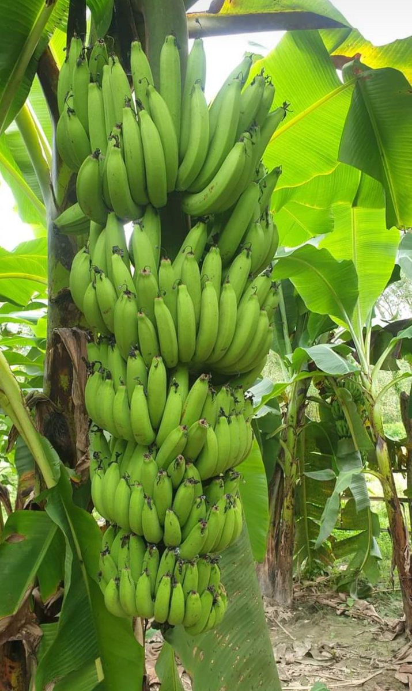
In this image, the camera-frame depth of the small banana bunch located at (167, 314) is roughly 3.9 feet.
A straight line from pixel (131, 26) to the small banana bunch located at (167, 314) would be 2.0 feet long.
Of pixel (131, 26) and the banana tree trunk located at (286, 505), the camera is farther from the banana tree trunk located at (286, 505).
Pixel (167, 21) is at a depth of 4.3 feet.
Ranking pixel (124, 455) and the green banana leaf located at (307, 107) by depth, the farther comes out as the green banana leaf located at (307, 107).
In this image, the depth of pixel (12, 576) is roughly 4.6 feet.
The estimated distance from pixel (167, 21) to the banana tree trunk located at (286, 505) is 10.5 feet.
